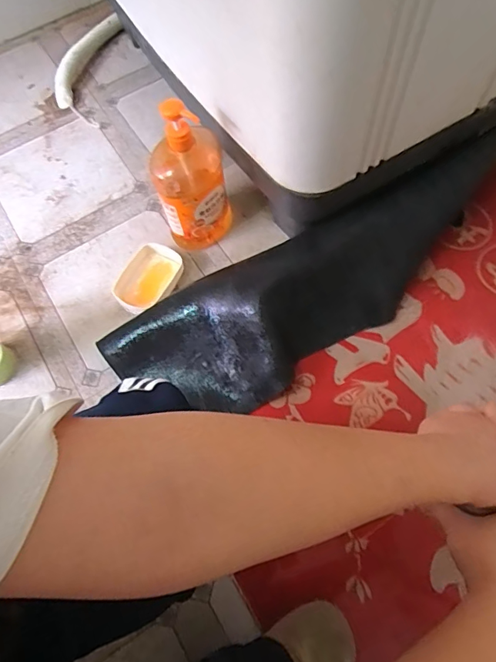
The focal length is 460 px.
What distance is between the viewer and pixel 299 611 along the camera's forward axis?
0.579 meters

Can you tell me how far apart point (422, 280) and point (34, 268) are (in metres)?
0.686

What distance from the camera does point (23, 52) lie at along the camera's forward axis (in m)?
1.074

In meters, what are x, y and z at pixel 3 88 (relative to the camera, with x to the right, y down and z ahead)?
(-0.549, -0.544, 1.035)

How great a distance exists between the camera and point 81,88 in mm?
1003

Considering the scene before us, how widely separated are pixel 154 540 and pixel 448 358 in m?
0.644

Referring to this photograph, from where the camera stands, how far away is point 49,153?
952 millimetres

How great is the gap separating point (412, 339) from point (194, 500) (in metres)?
0.620

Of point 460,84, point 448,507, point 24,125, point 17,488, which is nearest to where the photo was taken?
point 17,488

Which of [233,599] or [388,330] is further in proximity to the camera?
[388,330]

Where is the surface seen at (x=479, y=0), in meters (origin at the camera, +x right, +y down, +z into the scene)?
(0.247, -0.352, 0.492)

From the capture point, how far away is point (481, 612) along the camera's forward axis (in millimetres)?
297

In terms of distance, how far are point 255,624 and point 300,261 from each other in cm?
50.4

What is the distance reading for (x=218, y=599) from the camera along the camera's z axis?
615 millimetres

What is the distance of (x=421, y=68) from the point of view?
526mm

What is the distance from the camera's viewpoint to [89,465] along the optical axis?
0.612ft

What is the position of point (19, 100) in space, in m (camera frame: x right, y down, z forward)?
(-0.509, -0.512, 1.027)

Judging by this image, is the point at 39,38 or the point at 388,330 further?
the point at 39,38

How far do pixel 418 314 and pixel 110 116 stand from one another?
771 millimetres

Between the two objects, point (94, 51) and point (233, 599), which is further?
point (94, 51)

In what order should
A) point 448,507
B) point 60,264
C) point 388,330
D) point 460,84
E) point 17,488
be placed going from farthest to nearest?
point 60,264 > point 388,330 > point 460,84 > point 448,507 > point 17,488

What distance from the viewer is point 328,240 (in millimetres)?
708

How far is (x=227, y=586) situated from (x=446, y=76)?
713mm
